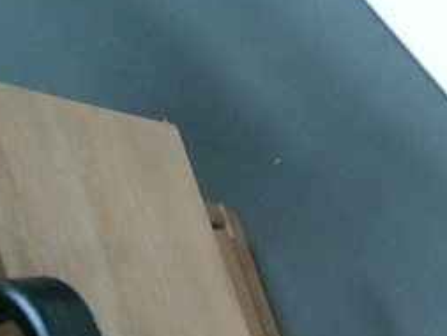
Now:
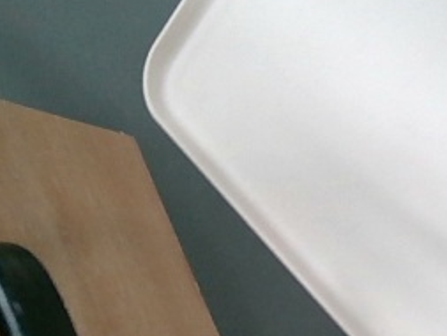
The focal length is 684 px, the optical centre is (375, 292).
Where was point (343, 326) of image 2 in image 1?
out of view
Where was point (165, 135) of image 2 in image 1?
[361, 8]
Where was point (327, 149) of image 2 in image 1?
out of view
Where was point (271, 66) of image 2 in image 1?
out of view
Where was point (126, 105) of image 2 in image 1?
out of view
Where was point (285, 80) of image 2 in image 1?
out of view
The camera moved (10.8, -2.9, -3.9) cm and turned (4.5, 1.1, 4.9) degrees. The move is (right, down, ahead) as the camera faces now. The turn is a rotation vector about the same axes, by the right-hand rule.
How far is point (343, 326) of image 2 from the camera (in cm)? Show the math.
Match in image 1: out of view, so can't triangulate
Depth: about 39.6 cm
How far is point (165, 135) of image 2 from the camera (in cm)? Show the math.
Match in image 1: (361, 8)
Lens distortion: small
With the camera's turn undone = (361, 8) rotated by (-4.5, -1.1, -4.9) degrees = (327, 72)
Shift in x = 327 - 165 = 162 px
Pixels from centre = 327 - 375 = -48 px
Depth = (focal length * move right - pixels from centre * move ahead) / shift = (684 * 10.8 - (-48) * (-3.9)) / 162 = (7387.2 - 187.2) / 162 = 7200 / 162 = 44.4 cm
